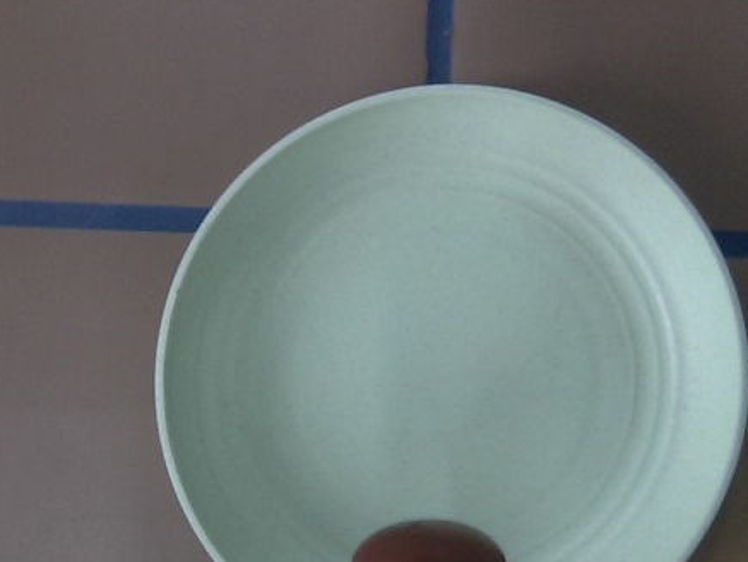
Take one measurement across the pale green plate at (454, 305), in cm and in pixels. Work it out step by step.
True size ≈ 19.7 cm
Opposite edges: (160, 346), (744, 401)
Size in pixels = √((744 - 160)² + (401 - 346)²) = 587 px
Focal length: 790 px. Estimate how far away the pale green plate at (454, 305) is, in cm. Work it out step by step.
Distance from the camera = focal length × true size / size in pixels = 790 × 19.7 / 587 = 26.5 cm
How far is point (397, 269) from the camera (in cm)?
28.7
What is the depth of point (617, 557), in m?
0.277
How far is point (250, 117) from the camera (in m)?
0.291
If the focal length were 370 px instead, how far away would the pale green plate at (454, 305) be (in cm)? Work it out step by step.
Distance from the camera = focal length × true size / size in pixels = 370 × 19.7 / 587 = 12.4 cm
